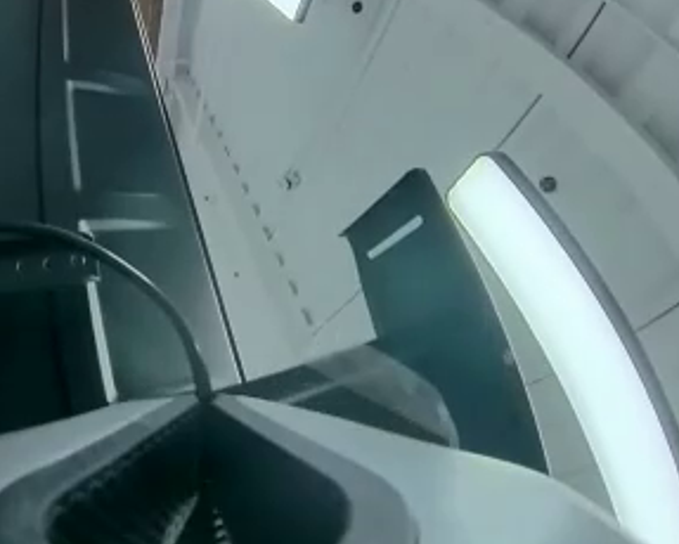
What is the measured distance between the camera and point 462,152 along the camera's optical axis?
4.371 ft

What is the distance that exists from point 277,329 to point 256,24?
2162 millimetres

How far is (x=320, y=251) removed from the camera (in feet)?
6.96

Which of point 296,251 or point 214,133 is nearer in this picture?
point 296,251

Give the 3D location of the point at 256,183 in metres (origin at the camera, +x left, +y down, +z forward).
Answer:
(0.581, -0.647, 2.498)

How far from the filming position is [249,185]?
2.59m

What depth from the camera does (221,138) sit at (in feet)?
9.19

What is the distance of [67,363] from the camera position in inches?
6.79

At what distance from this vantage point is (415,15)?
1.27 m

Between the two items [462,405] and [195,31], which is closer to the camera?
[462,405]

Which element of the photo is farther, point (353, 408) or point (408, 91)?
point (408, 91)

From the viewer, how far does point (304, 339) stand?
7.838 feet

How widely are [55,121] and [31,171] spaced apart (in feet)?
0.18

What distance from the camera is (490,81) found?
3.816 feet

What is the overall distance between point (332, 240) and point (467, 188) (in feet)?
3.84

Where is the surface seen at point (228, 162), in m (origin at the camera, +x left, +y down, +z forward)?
(0.880, -0.908, 2.730)

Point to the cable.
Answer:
[102,251]

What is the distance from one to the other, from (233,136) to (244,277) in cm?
115.9
